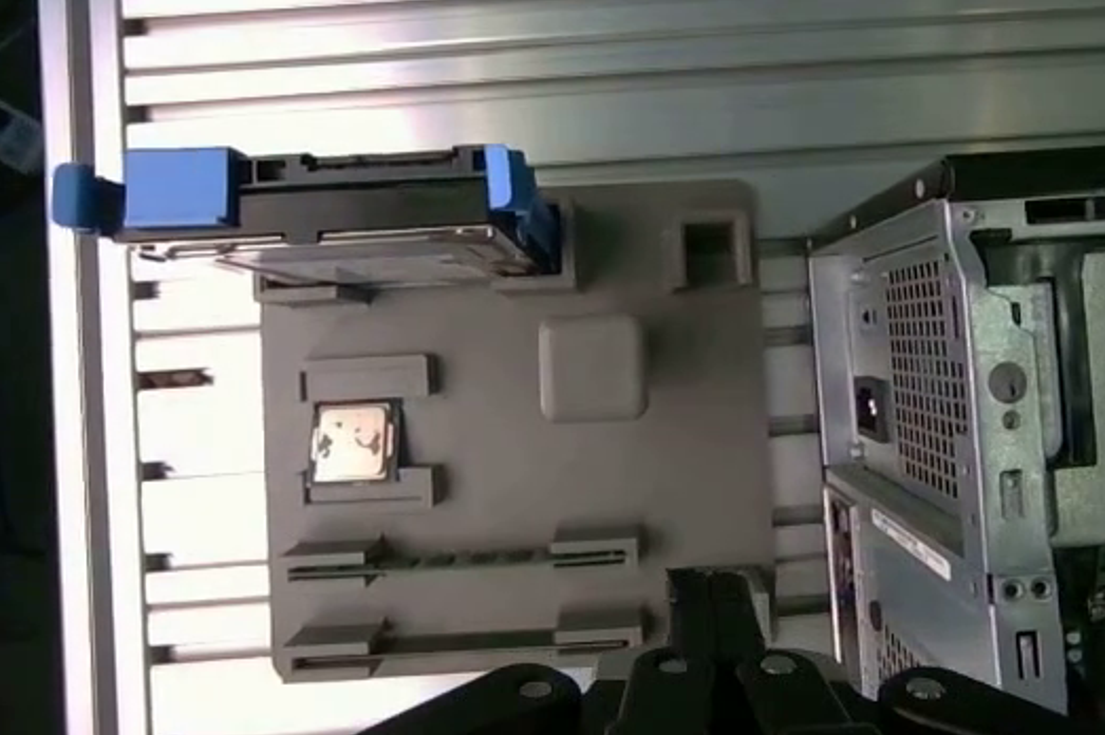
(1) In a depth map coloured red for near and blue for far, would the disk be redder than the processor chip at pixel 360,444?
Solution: yes
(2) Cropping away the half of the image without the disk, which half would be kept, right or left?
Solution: left
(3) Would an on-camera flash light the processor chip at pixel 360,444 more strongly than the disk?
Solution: no
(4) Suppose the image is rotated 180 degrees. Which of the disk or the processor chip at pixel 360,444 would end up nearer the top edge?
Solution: the processor chip
